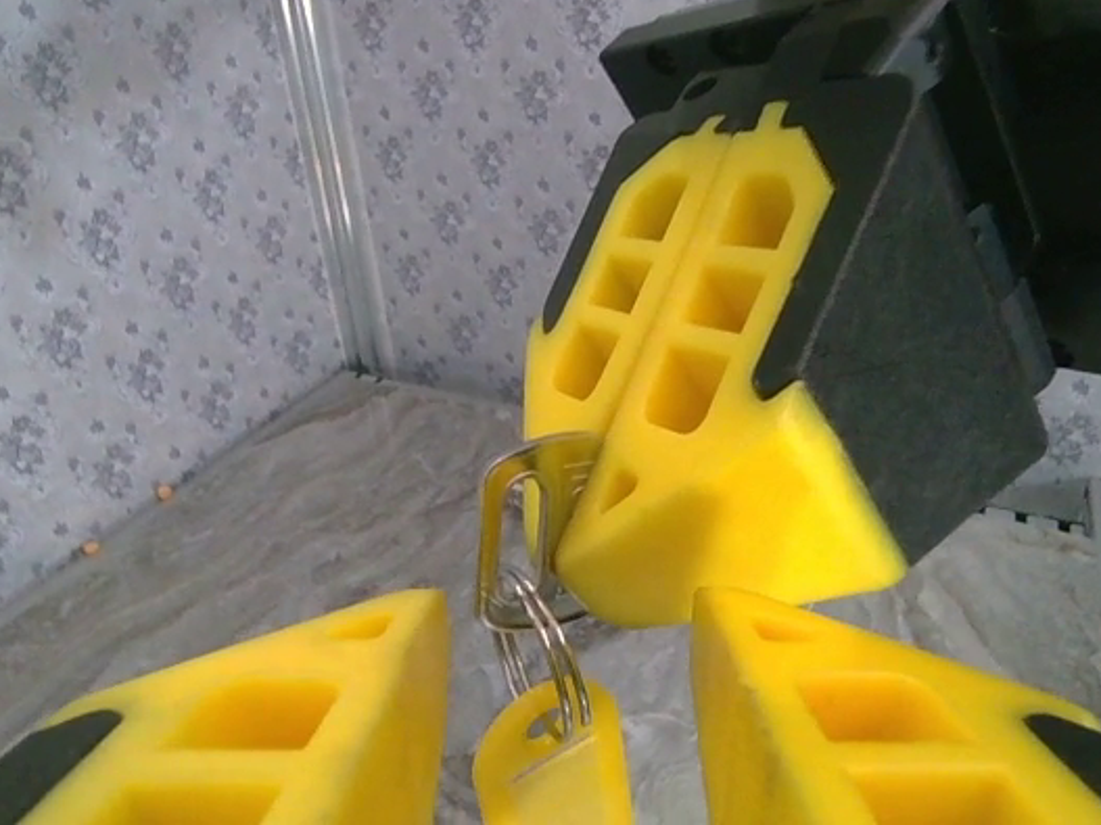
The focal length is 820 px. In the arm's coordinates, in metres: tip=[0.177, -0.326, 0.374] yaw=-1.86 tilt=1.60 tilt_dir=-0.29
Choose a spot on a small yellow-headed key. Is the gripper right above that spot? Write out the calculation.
Small yellow-headed key: pixel (552, 773)
Where the gripper would land: (579, 737)
Error right in the picture ≈ -0.004 m
Error up in the picture ≈ 0.000 m
Picture right, in the arm's axes = (cos(yaw), sin(yaw)) = (cos(-1.86), sin(-1.86)) = (-0.285, -0.958)
Picture up, in the arm's axes = (-sin(yaw), cos(yaw)) = (0.958, -0.285)
Move = error right · picture right + error up · picture up = -0.004 · (-0.285, -0.958) + 0.000 · (0.958, -0.285) = (0.001, 0.004) m
Goal = tip + move = (0.177, -0.326) + (0.001, 0.004) = (0.178, -0.322) m
Length of the move = √(0.001² + 0.004²) = 0.004 m
Lined up (within 0.02 m)? 0.004 < 0.02, so yes
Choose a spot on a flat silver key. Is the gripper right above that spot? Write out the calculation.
Flat silver key: pixel (523, 496)
Where the gripper would land: (579, 737)
Error right in the picture ≈ -0.006 m
Error up in the picture ≈ 0.019 m
Picture right, in the arm's axes = (cos(yaw), sin(yaw)) = (cos(-1.86), sin(-1.86)) = (-0.285, -0.958)
Picture up, in the arm's axes = (-sin(yaw), cos(yaw)) = (0.958, -0.285)
Move = error right · picture right + error up · picture up = -0.006 · (-0.285, -0.958) + 0.019 · (0.958, -0.285) = (0.020, 0.000) m
Goal = tip + move = (0.177, -0.326) + (0.020, 0.000) = (0.197, -0.326) m
Length of the move = √(0.020² + 0.000²) = 0.02000 m
Lined up (within 0.02 m)? 0.02000 ≥ 0.02, so no
